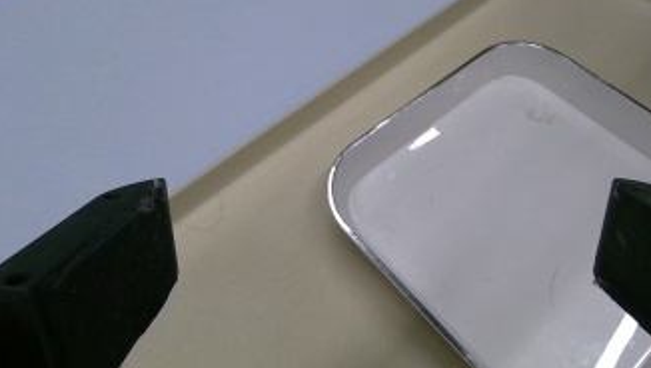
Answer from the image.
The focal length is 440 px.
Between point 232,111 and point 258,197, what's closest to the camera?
Point 258,197
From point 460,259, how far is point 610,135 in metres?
0.110 meters
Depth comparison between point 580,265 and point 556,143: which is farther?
Point 556,143
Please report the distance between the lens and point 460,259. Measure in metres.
0.184 meters
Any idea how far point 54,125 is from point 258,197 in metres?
0.122 meters
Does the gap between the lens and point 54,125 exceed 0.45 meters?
No
